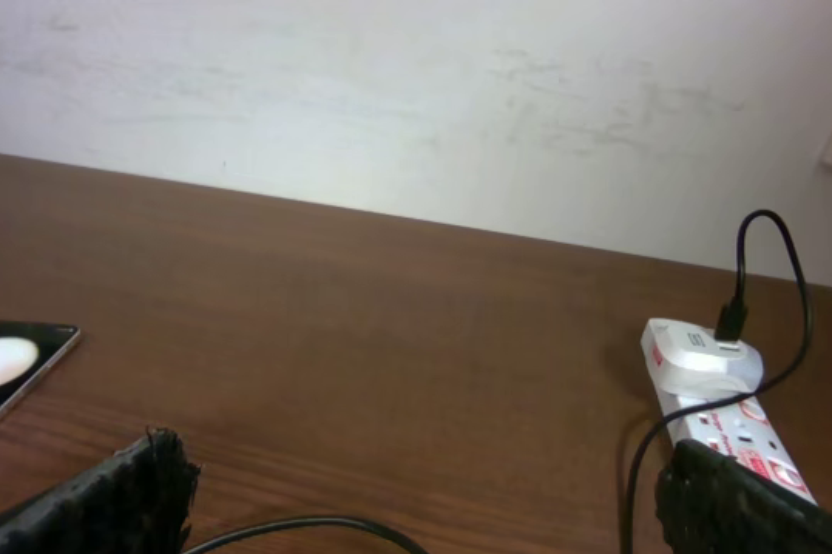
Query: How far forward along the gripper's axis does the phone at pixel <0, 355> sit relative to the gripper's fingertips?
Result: Roughly 21.2 cm ahead of the tips.
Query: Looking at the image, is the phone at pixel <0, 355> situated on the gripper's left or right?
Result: Left, judging by the image.
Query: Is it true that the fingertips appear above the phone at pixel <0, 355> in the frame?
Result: No.
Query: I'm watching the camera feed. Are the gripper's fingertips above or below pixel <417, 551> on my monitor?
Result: In the image, the gripper's fingertips are above pixel <417, 551>.
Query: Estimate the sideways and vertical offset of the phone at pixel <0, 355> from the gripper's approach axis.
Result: It's 29.5 cm to the left and 11.9 cm down.
